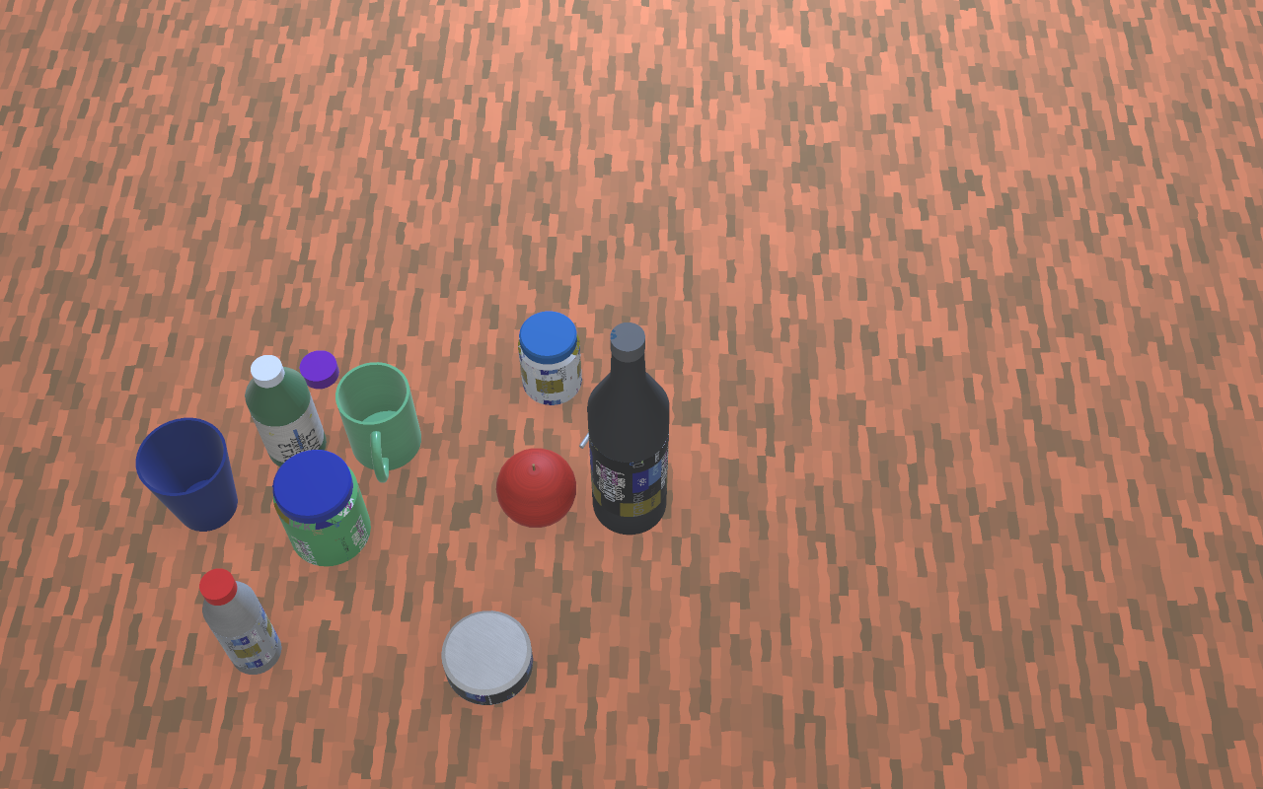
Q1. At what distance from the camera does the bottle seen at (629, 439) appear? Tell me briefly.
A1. About 4.3 feet.

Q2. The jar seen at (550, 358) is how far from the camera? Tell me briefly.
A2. 4.8 feet.

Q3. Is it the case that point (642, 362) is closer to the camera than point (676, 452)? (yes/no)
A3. yes

